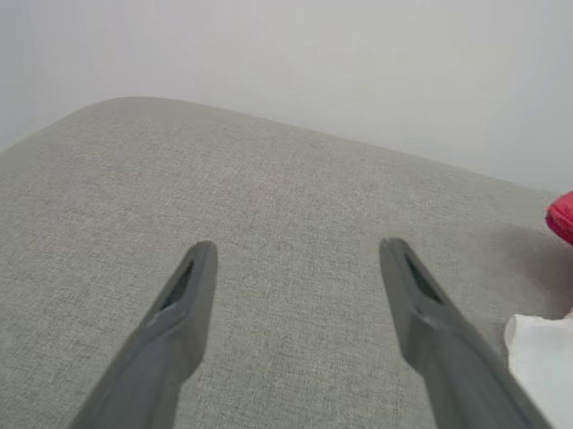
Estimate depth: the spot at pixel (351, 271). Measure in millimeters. 272 mm.
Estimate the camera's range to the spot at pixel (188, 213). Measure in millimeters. 299 mm.
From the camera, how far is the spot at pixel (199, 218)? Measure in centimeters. 29.5 cm.
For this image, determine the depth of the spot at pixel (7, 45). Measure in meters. 0.617 m.
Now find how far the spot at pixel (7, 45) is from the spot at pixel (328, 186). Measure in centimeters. 58.8 cm.
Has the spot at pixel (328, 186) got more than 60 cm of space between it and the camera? No.
